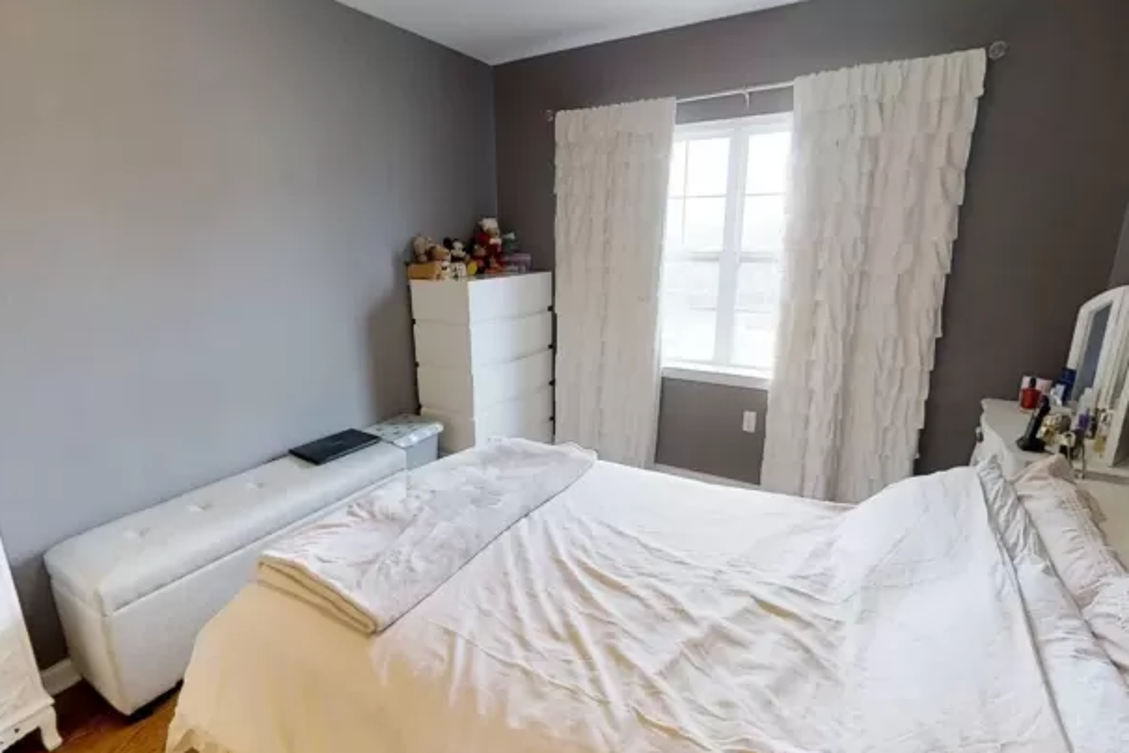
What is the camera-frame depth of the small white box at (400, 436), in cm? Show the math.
Edges: (365, 428), (443, 428)
Physical size across the view ≈ 39.5 cm
Size in the image = 443 - 365 = 78 px
Focal length ≈ 580 px
Distance = focal length × physical size / size in the image = 580 × 39.5 / 78 = 293.7 cm
